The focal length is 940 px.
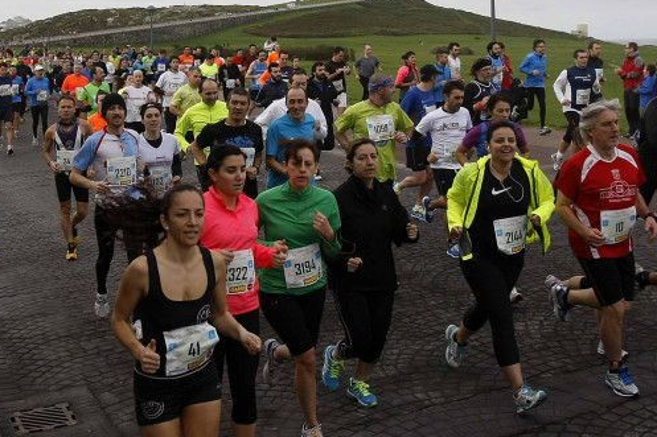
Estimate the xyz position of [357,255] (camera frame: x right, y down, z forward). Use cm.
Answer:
(18, 23, 581)

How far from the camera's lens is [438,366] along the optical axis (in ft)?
22.6

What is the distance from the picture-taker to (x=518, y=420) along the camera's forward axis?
5850 millimetres

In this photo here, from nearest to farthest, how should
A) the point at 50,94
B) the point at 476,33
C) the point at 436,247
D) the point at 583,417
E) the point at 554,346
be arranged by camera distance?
the point at 583,417 → the point at 554,346 → the point at 436,247 → the point at 50,94 → the point at 476,33

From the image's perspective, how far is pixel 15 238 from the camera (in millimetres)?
12279

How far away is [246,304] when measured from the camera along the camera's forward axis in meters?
5.16

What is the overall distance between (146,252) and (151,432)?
2.64 feet

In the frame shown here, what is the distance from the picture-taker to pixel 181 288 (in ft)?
14.1

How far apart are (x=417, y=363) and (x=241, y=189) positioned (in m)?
2.40

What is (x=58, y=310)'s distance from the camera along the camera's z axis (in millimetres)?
8886

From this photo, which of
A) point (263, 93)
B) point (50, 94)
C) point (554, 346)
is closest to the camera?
point (554, 346)

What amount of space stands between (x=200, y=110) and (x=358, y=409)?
528 cm

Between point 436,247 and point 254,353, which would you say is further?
point 436,247

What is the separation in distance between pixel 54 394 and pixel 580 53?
11155 mm

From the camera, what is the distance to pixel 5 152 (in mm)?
22171

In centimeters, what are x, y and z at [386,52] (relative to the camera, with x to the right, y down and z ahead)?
(349, -997, 5593)

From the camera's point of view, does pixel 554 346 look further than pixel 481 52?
No

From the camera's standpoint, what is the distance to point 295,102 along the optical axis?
8.89 metres

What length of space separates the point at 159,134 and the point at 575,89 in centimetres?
861

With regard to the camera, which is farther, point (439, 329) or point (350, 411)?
point (439, 329)

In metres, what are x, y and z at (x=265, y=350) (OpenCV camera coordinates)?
(-0.47, 0.98, 7.00)

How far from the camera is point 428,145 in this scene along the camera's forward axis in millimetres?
11352

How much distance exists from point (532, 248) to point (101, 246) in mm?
4692
